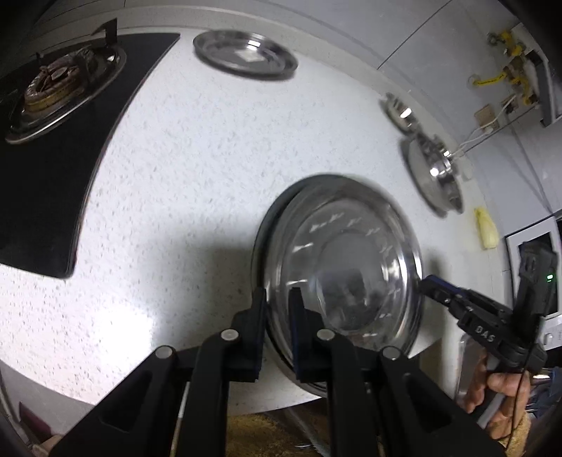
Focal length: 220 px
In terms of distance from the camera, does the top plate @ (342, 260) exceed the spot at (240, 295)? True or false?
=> true
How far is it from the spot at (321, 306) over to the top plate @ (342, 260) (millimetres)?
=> Just about 41 mm.
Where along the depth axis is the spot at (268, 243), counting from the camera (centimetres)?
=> It's 13.3 cm away.
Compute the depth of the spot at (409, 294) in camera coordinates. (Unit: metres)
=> 0.184 m or so.
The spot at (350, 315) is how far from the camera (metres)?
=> Somewhere near 0.157 m.
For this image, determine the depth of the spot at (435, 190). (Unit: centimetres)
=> 26.6 cm or so.
